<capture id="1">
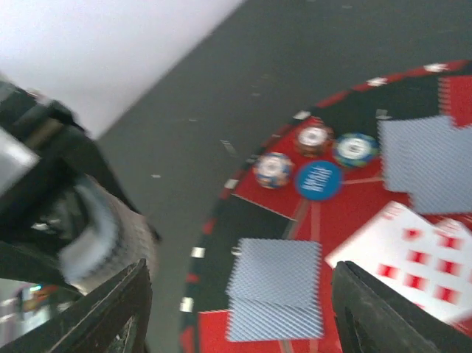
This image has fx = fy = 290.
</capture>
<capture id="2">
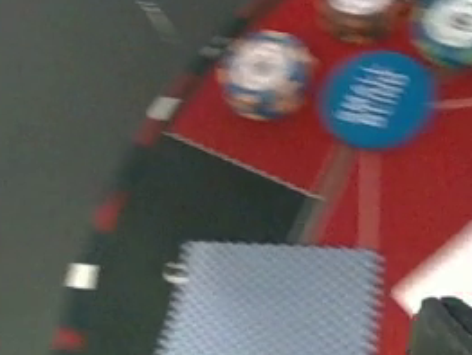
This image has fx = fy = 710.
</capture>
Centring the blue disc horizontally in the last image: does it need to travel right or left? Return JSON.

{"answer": "left"}

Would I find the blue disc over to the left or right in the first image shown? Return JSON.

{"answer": "right"}

